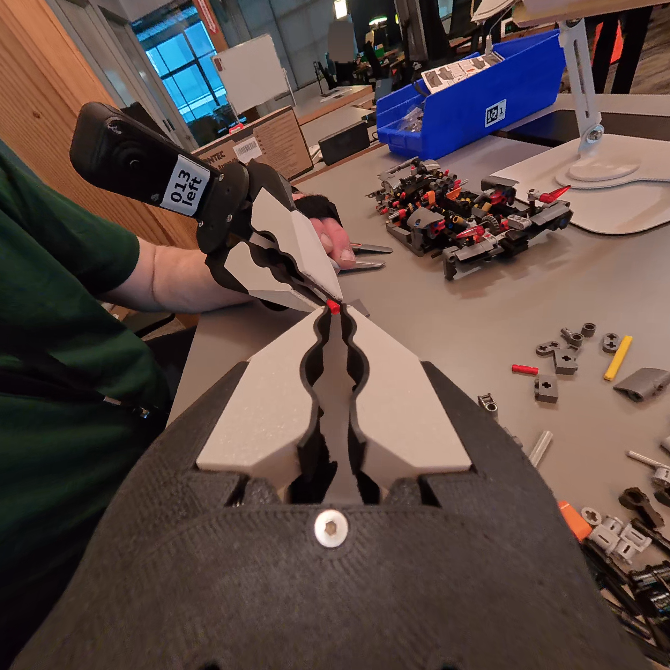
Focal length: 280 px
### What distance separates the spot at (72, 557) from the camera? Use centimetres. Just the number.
23.5

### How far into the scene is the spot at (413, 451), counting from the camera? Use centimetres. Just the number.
6.7

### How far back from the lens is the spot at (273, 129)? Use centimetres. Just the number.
70.2

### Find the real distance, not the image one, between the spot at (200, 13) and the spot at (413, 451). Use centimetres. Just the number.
572.9

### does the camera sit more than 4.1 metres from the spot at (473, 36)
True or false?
false

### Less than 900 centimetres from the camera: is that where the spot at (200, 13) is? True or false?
true

